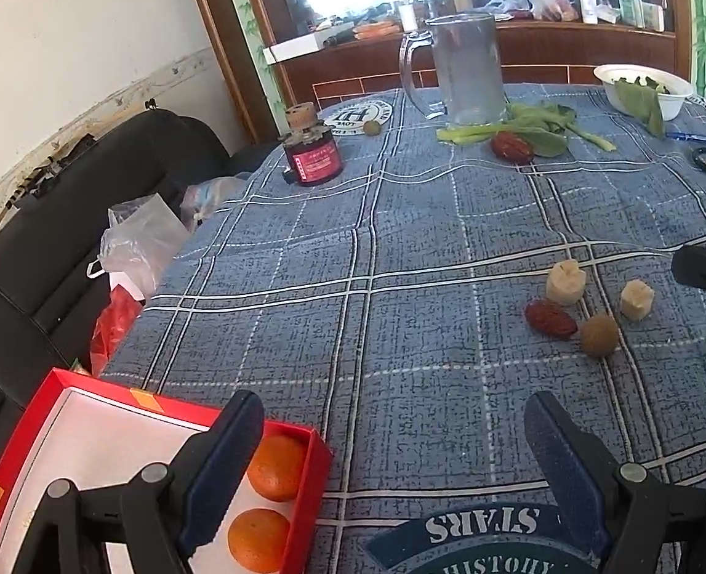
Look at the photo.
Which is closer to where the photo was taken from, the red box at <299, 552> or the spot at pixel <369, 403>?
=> The red box at <299, 552>.
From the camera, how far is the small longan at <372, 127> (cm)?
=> 48.3 centimetres.
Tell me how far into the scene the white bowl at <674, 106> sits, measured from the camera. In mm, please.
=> 315 millimetres.
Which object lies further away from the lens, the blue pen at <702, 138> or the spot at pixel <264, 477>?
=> The blue pen at <702, 138>.
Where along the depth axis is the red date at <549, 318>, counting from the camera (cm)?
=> 18.8 centimetres.
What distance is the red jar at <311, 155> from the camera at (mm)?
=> 396 millimetres.
